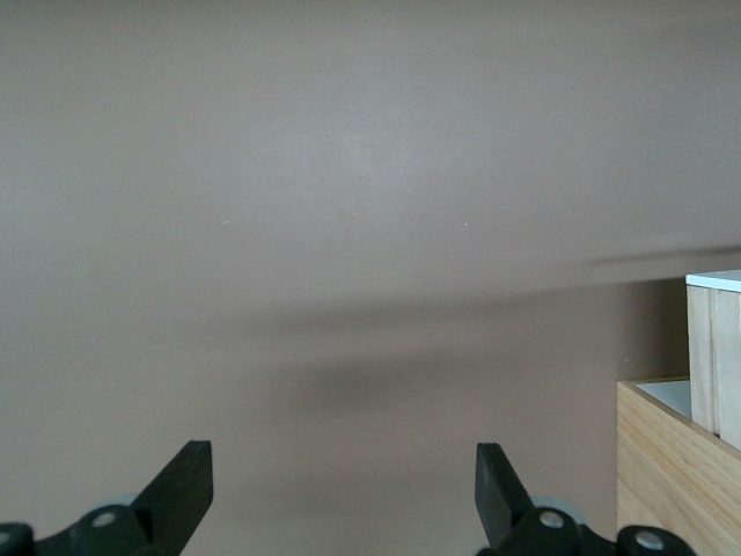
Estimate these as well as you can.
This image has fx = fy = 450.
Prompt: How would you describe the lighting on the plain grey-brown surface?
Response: Dim, with soft shadows

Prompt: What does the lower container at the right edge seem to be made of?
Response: It seems to be made of light-coloured wood.

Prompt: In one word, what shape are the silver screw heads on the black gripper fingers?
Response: Round

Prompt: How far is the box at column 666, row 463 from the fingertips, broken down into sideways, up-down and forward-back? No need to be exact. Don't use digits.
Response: Right thirty-one centimetres, then down fifteen centimetres, then forward twenty-eight centimetres.

